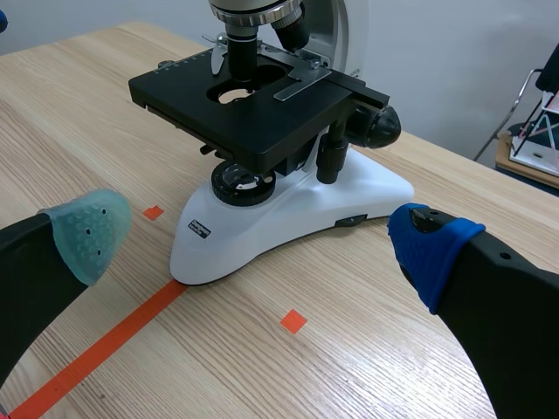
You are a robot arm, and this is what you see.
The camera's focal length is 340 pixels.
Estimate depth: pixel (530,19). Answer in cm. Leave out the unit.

107.2

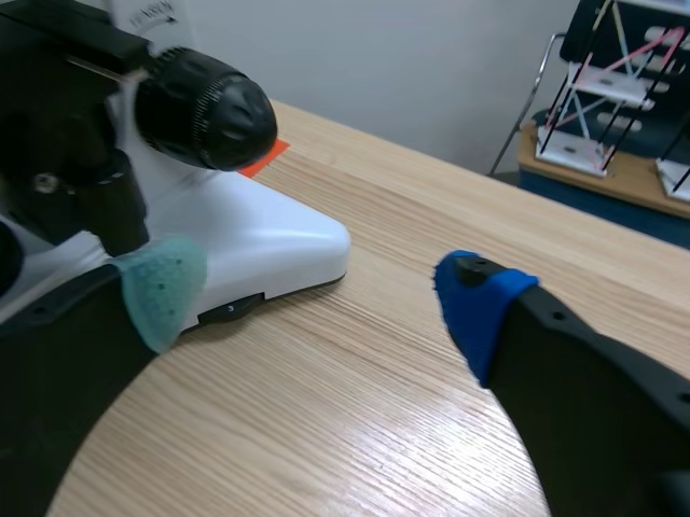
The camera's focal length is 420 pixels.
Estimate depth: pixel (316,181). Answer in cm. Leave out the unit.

38.9

